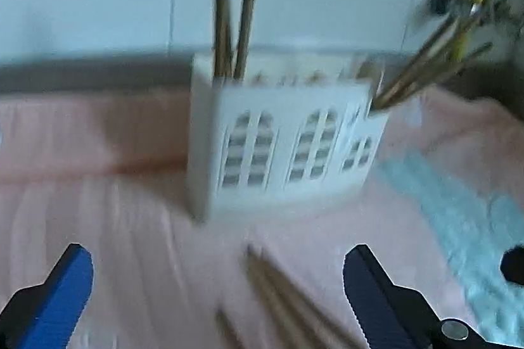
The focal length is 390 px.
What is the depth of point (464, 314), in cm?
27.4
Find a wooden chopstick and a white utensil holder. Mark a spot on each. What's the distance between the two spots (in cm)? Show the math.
Wooden chopstick: at (240, 59), depth ~ 26.0 cm
White utensil holder: at (289, 133), depth ~ 31.5 cm
Difference across the image ~ 6.5 cm
Depth difference = 31.5 - 26.0 = 5.5 cm
Distance = sqrt(difference across the image**2 + depth difference**2) = sqrt(6.5**2 + 5.5**2) = 8.5 cm
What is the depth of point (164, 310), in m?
0.271
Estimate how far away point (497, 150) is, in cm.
50.3
